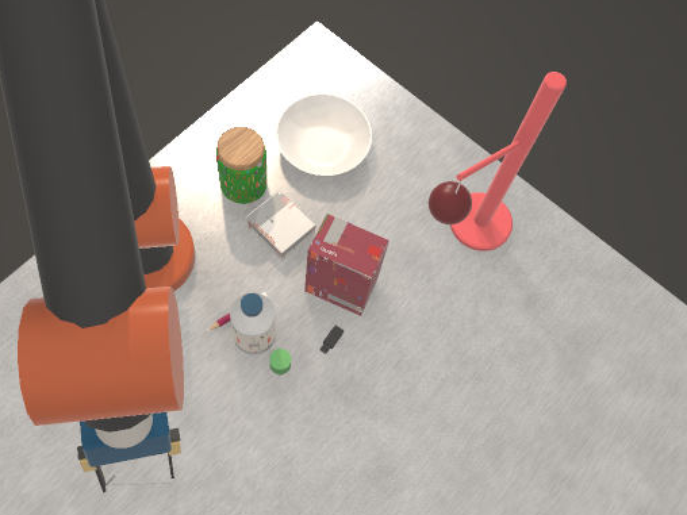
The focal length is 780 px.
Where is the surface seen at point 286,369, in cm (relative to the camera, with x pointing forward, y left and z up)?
(114.3, 8.4, -16.4)

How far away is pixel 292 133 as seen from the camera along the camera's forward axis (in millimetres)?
1316

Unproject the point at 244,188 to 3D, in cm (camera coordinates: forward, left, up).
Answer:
(121.5, 15.4, 10.7)

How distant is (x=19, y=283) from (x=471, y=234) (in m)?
0.703

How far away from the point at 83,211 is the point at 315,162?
715 millimetres

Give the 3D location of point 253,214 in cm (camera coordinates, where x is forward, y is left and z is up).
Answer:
(122.8, 14.1, 6.8)

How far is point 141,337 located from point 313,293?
592 millimetres

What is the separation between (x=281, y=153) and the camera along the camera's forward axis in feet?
4.164

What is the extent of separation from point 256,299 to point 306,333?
0.154 m

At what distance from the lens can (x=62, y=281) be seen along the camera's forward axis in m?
0.625

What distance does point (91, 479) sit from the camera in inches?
42.58

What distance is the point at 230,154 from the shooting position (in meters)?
1.165

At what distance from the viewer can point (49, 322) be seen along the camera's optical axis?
63.0 centimetres

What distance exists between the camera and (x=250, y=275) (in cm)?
122.0

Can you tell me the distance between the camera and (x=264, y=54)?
2.210 metres

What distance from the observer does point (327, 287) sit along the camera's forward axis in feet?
3.803

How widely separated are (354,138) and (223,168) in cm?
25.5
